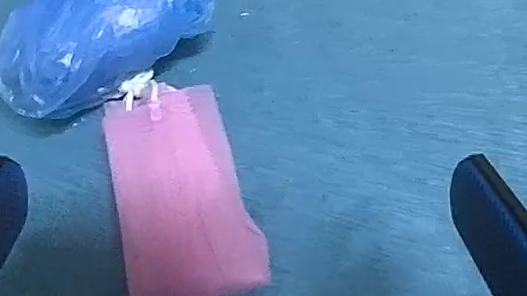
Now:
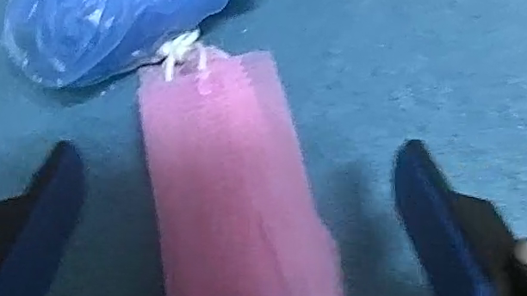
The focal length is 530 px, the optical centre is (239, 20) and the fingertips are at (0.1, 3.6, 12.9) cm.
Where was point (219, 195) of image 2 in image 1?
[166, 200]
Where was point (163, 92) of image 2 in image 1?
[122, 120]
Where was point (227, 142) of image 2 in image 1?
[173, 158]
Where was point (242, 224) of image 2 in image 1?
[184, 222]
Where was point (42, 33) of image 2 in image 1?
[25, 74]
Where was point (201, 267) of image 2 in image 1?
[152, 256]
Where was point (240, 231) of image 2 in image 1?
[183, 228]
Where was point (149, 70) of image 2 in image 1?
[112, 104]
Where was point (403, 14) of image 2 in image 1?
[328, 51]
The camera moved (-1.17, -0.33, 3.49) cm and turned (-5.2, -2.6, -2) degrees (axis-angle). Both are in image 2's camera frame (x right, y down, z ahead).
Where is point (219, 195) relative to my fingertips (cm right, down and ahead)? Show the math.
Match in image 1: (166, 200)
Lens distortion: small
Corrected for the turn = (166, 200) rotated by (5.2, 2.6, 2) degrees = (187, 145)
Parallax in y = 145 − 195 = -50 px
Pixels from centre = 145 − 20 = 125 px
Depth = (focal length × move down − pixels from centre × move ahead) / parallax = (530 × (-0.33) − 125 × 3.49) / (-50) = (-174.9 − 436.25) / (-50) = -611.15 / (-50) = 12.2 cm
Right of the camera ≈ -0.5 cm
Down from the camera ≈ 4.2 cm
Offset = (right, down, depth) − fingertips = (-0.5, 4.2, 12.2) − (0.1, 3.6, 12.9) = (-0.6, 0.6, -0.7) cm
If I closed now, would that point be between the fingertips? yes
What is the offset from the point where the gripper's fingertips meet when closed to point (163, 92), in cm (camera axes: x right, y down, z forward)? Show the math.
Match in image 1: (122, 120)
Lens distortion: small
Corrected for the turn = (122, 120) rotated by (5.2, 2.6, 2) degrees = (146, 67)
Parallax in y = 67 − 92 = -25 px
Pixels from centre = 67 − 20 = 47 px
Depth = (focal length × move down − pixels from centre × move ahead) / parallax = (530 × (-0.33) − 47 × 3.49) / (-25) = (-174.9 − 164.03) / (-25) = -338.93 / (-25) = 13.6 cm
Right of the camera = (x − centre x) × depth / focal length = (163 − 239) × 13.6 / 530 = -2.0 cm
Down from the camera = (y − centre y) × depth / focal length = (92 − 20) × 13.6 / 530 = 1.8 cm
Offset = (right, down, depth) − fingertips = (-2.0, 1.8, 13.6) − (0.1, 3.6, 12.9) = (-2.1, -1.8, 0.7) cm
If I closed now, would that point be between the fingertips? maybe
